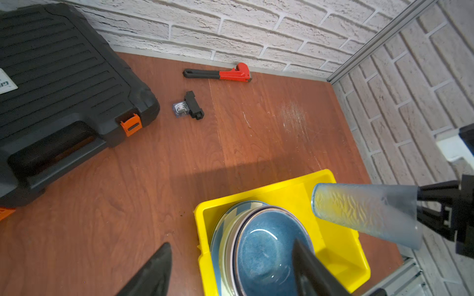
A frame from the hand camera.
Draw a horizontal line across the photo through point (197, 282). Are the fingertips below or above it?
above

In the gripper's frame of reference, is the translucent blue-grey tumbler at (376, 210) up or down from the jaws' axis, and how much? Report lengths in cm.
down: 9

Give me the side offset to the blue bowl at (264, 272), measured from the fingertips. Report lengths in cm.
right: 6

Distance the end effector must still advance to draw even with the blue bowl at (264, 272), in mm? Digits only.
115

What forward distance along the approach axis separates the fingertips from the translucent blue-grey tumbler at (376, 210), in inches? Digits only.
5

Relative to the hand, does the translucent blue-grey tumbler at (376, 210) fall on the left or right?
right

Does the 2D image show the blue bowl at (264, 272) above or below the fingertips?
below

